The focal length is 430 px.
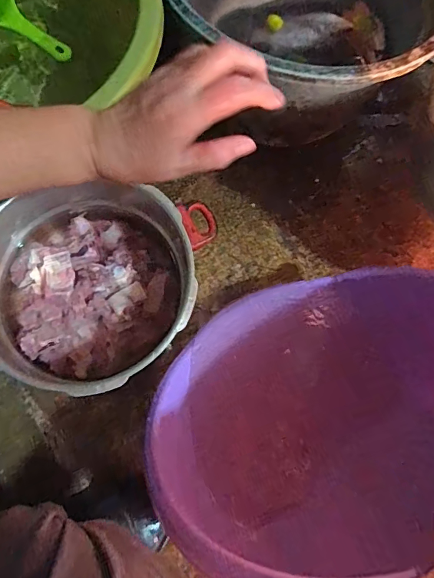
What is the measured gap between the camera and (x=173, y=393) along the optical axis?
1.918 feet

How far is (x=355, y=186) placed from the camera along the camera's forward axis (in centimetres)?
81.3

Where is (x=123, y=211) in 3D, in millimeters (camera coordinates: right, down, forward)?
(-155, -133, 670)

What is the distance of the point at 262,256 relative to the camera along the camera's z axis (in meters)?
0.77

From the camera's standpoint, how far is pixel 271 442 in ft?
1.94

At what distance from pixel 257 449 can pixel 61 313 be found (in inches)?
13.22

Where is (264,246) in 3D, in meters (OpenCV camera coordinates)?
(0.081, -0.086, 0.772)

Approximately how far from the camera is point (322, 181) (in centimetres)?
80.9

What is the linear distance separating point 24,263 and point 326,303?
18.32 inches

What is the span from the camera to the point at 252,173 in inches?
31.47

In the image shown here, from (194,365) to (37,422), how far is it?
0.25 metres

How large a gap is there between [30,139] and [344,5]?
802 millimetres

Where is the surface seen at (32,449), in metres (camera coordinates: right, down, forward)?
(-0.268, 0.222, 0.624)

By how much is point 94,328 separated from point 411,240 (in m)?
0.58

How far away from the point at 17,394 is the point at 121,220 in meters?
0.31

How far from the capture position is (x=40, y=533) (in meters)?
0.26

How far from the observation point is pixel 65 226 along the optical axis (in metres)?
0.68

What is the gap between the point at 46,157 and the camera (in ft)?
0.96
